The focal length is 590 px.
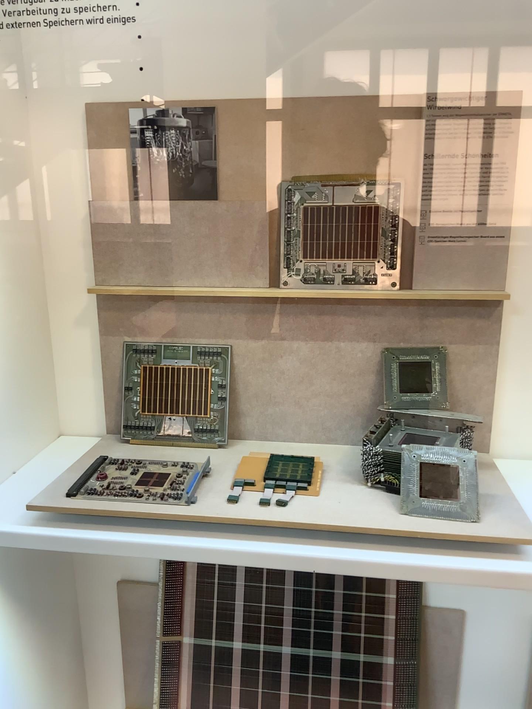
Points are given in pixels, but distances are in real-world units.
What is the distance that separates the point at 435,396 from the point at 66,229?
735 millimetres

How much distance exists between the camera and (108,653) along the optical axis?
1.30 m

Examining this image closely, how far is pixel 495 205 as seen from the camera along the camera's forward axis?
844mm

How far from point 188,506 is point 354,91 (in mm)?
726

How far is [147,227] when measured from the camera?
40.2 inches

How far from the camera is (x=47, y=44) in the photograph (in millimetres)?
1035

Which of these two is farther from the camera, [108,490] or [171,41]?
[171,41]

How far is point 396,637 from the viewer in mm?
1151

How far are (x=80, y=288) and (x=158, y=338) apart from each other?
0.87 feet

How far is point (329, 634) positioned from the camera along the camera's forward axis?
1.17 metres

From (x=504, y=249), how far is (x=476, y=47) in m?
0.30

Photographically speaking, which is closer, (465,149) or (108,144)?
(465,149)

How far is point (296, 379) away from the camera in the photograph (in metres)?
1.03

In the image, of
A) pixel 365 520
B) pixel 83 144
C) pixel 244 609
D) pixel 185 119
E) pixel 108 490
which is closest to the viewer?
pixel 365 520

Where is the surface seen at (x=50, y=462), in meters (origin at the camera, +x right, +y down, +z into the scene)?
(-0.38, 0.21, 1.05)

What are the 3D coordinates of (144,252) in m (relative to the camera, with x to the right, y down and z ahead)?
(-0.22, -0.17, 1.06)

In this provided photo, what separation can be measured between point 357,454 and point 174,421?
315mm

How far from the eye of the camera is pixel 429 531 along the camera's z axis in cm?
81

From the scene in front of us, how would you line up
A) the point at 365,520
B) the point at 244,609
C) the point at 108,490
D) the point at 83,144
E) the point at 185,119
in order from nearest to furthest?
1. the point at 365,520
2. the point at 108,490
3. the point at 185,119
4. the point at 83,144
5. the point at 244,609

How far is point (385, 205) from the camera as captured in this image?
93 cm

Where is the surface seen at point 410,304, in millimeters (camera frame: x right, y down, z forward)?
(228, -66, 927)

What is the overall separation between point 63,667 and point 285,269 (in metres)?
0.99

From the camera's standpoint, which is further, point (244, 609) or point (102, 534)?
point (244, 609)
